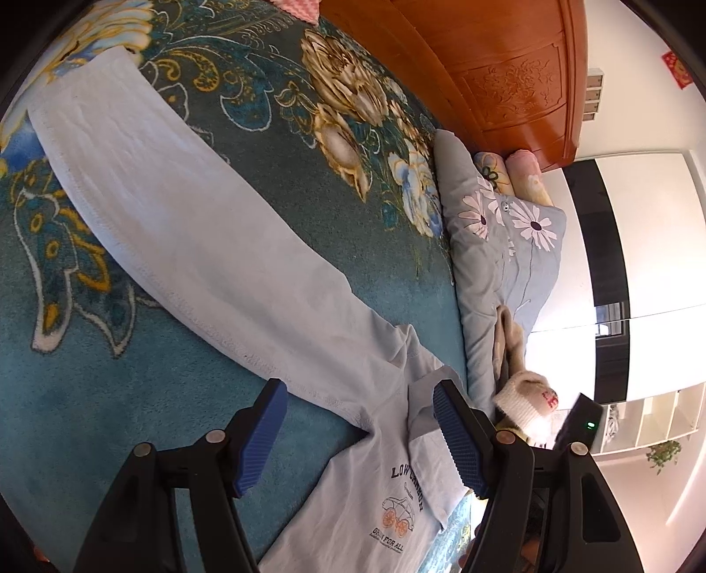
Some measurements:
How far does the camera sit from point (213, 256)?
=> 0.143 m.
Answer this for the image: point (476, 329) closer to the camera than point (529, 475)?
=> Nope.
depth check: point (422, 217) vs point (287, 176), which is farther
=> Point (422, 217).
